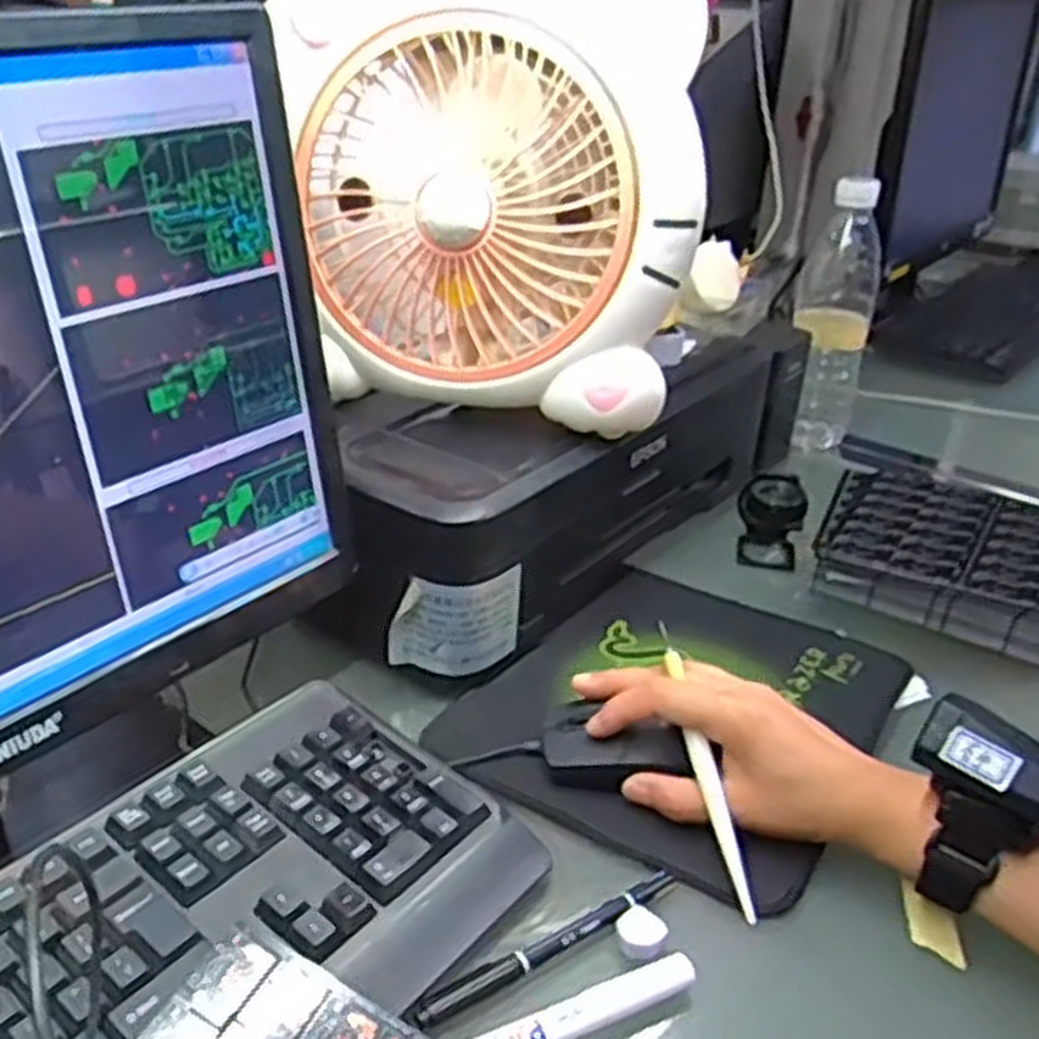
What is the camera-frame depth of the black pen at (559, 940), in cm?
44.5
